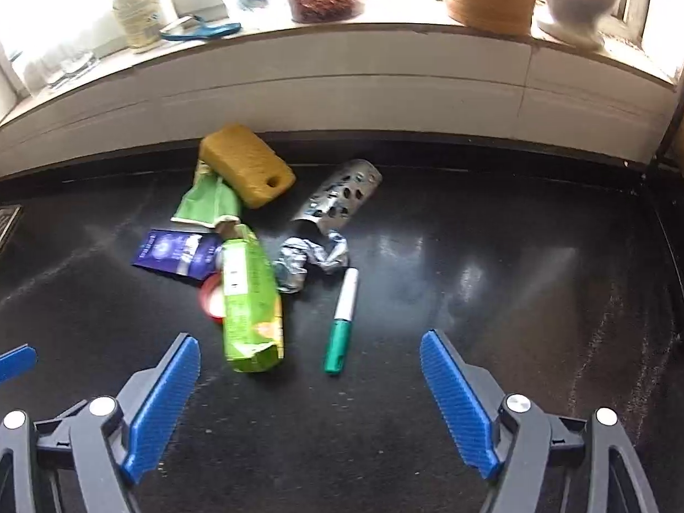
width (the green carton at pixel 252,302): 0.044 meters
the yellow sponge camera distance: 0.352 meters
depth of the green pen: 0.273 meters
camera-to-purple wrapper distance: 0.355 meters
